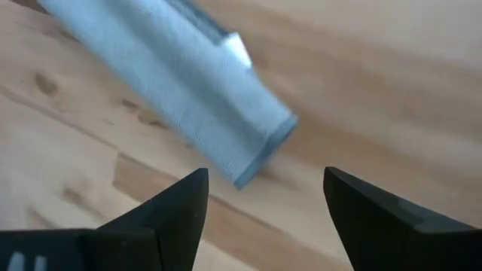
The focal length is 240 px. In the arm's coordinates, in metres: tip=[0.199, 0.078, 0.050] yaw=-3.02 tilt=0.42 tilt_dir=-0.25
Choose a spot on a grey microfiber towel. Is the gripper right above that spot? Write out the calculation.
Grey microfiber towel: pixel (243, 136)
Where the gripper would land: (295, 146)
Gap right in the picture ≈ -0.025 m
Gap up in the picture ≈ 0.011 m
Picture right, in the arm's axes = (cos(yaw), sin(yaw)) = (cos(-3.02), sin(-3.02)) = (-0.993, -0.121)
Picture up, in the arm's axes = (-sin(yaw), cos(yaw)) = (0.121, -0.993)
Move = gap right × picture right + gap up × picture up = -0.025 × (-0.993, -0.121) + 0.011 × (0.121, -0.993) = (0.026, -0.008) m
Goal = tip + move = (0.199, 0.078) + (0.026, -0.008) = (0.225, 0.070) m
Length of the move = √(0.026² + (-0.008)²) = 0.027 m
Lined up (within 0.02 m)? 0.027 ≥ 0.02, so no
